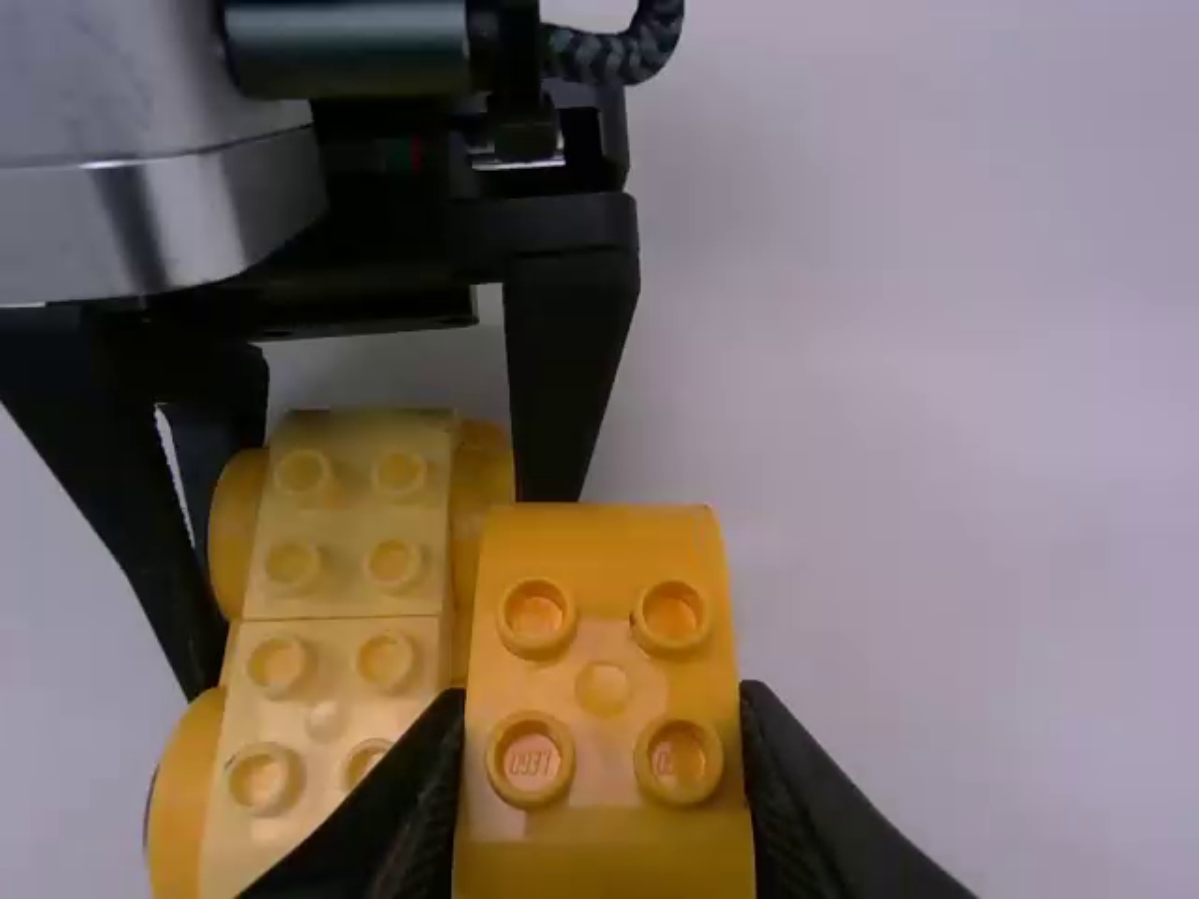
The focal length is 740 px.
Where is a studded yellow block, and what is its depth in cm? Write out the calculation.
Pixel: (602, 763)
Edges: (467, 702), (737, 702)
Size in the image = 737 − 467 = 270 px
Real size ≈ 3.2 cm
Distance from the camera = focal length × real size ÷ size in the image = 740 × 3.2 ÷ 270 = 8.8 cm
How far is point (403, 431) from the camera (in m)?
0.122
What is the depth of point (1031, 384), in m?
0.196
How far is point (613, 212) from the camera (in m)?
0.108
